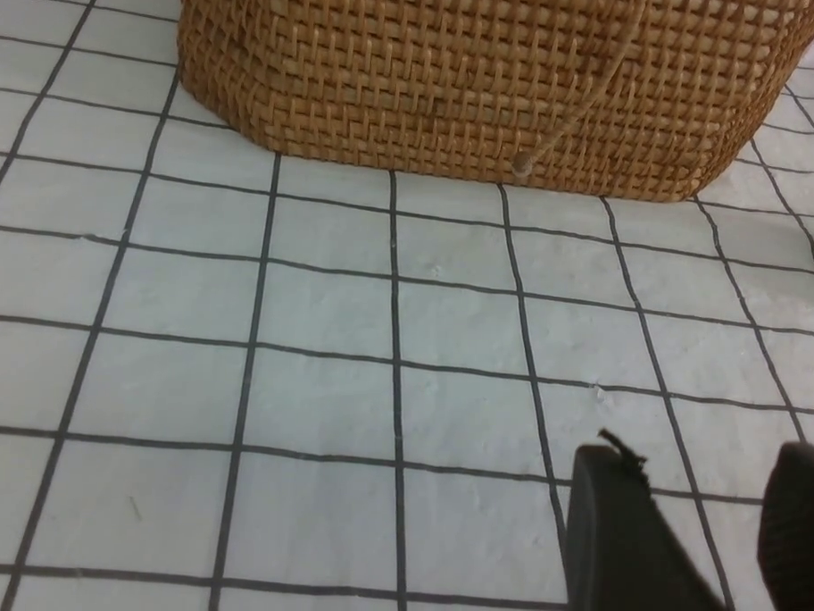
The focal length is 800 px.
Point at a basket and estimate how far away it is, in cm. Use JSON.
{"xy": [489, 66], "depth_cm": 30.9}
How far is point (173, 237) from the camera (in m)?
0.286
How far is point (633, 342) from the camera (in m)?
0.294
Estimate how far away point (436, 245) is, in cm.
31.1
